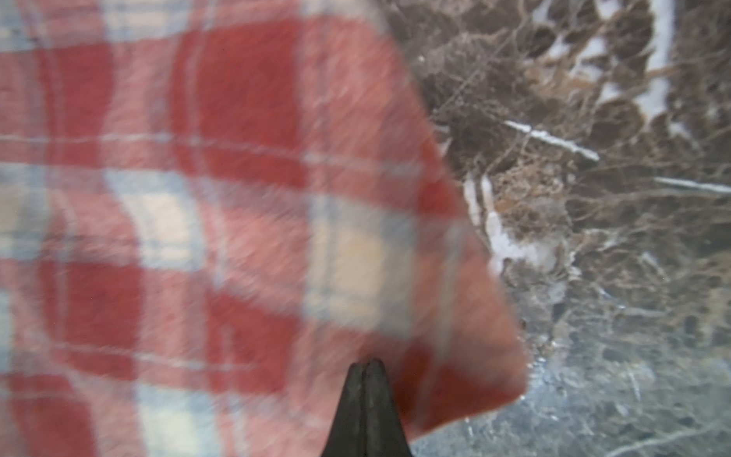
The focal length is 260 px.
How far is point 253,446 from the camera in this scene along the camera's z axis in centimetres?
11.6

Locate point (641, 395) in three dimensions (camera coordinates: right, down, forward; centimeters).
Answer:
(9.4, 5.3, 8.8)

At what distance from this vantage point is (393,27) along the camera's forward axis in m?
0.09

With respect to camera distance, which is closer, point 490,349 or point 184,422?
point 490,349

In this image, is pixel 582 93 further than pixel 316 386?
No

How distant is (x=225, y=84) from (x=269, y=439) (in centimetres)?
13.5

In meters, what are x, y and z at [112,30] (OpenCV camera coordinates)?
(-0.092, -0.067, 0.095)

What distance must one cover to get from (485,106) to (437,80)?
0.02 metres

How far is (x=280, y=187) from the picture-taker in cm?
9.7

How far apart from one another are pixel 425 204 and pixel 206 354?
10.8 centimetres

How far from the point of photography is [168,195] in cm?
10.0

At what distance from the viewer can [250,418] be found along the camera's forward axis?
11.4 cm

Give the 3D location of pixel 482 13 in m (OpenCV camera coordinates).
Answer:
(0.039, -0.066, 0.085)

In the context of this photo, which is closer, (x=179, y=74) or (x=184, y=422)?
(x=179, y=74)

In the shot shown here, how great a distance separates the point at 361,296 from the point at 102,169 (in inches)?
4.39

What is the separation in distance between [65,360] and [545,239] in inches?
8.25

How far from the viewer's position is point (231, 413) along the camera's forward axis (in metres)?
0.11

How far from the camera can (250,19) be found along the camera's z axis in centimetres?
8.6

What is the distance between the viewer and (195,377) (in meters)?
0.11

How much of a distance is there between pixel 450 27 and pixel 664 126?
71 mm

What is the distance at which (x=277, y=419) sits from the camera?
0.11 m
